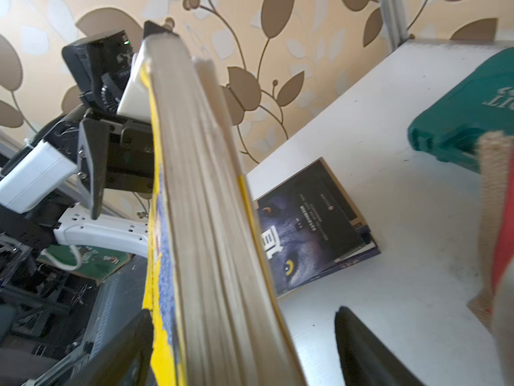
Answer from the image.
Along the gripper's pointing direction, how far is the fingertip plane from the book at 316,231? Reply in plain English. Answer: The approach depth from the fingertips to the book at 316,231 is about 210 mm.
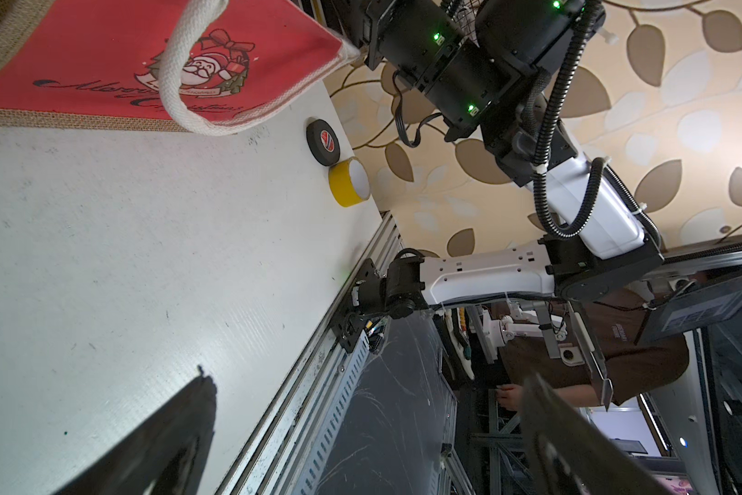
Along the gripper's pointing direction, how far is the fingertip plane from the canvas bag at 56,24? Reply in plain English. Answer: The approach depth from the fingertips to the canvas bag at 56,24 is about 153 mm.
